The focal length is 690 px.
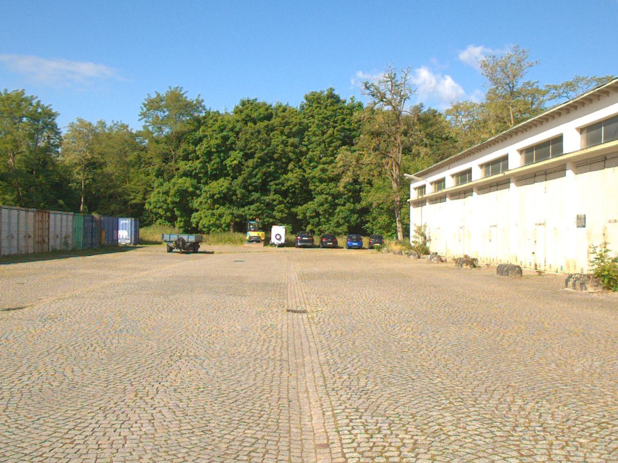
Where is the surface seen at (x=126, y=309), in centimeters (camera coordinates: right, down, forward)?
(-371, 151, 1390)

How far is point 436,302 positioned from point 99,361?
8.84 m

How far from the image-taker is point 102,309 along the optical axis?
13863 millimetres

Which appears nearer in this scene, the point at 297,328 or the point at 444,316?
the point at 297,328

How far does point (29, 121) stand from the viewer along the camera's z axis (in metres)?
76.6

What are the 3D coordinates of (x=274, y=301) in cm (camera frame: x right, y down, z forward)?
(-81, 159, 1630)

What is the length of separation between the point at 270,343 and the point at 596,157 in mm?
16141

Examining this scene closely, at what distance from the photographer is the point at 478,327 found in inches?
438

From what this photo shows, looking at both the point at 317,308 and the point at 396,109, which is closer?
the point at 317,308

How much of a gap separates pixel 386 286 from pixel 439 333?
30.8ft

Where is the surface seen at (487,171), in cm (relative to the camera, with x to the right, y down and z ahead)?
(883, -286, 3404)

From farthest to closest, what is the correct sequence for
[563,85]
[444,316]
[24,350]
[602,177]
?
1. [563,85]
2. [602,177]
3. [444,316]
4. [24,350]

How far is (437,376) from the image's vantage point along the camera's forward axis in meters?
7.42

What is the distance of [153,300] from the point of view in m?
15.8

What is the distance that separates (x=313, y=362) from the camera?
863 centimetres

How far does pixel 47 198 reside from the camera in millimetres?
77740

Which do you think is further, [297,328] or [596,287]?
[596,287]

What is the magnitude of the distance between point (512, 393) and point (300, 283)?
1559 centimetres

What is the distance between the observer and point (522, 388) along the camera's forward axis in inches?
269

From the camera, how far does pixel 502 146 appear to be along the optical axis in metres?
31.3

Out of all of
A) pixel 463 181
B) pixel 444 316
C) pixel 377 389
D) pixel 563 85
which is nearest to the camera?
pixel 377 389

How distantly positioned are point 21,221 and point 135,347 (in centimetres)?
3032

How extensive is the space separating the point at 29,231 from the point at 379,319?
30.7m
